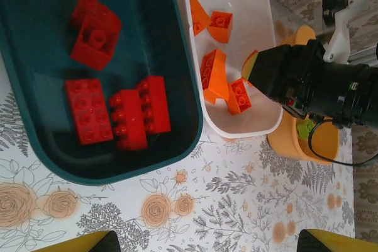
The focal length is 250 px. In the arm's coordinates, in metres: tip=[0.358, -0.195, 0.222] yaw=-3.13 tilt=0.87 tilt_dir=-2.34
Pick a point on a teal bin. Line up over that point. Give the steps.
Teal bin: at (37, 145)
Where the gripper would land: (80, 205)
Offset right in the image ≈ -0.045 m
Offset up in the image ≈ 0.051 m
Image right, in the arm's axes = (cos(yaw), sin(yaw)) = (cos(-3.13), sin(-3.13)) = (-1.000, -0.012)
Image up, in the arm's axes = (-sin(yaw), cos(yaw)) = (0.012, -1.000)
Move = offset right · image right + offset up · image up = -0.045 · (-1.000, -0.012) + 0.051 · (0.012, -1.000) = (0.046, -0.050) m
Goal = tip + move = (0.358, -0.195) + (0.046, -0.050) = (0.404, -0.245) m
Distance to move = √(0.046² + (-0.050)²) = 0.068 m
Already lined up (within 0.02 m)? 0.068 ≥ 0.02, so no
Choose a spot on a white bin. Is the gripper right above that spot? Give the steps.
White bin: at (258, 26)
Where the gripper would land: (80, 205)
Offset right in the image ≈ 0.243 m
Offset up in the image ≈ 0.271 m
Image right, in the arm's axes = (cos(yaw), sin(yaw)) = (cos(-3.13), sin(-3.13)) = (-1.000, -0.012)
Image up, in the arm's axes = (-sin(yaw), cos(yaw)) = (0.012, -1.000)
Move = offset right · image right + offset up · image up = 0.243 · (-1.000, -0.012) + 0.271 · (0.012, -1.000) = (-0.240, -0.274) m
Goal = tip + move = (0.358, -0.195) + (-0.240, -0.274) = (0.118, -0.469) m
Distance to move = √((-0.240)² + (-0.274)²) = 0.364 m
Lined up (within 0.02 m)? 0.364 ≥ 0.02, so no
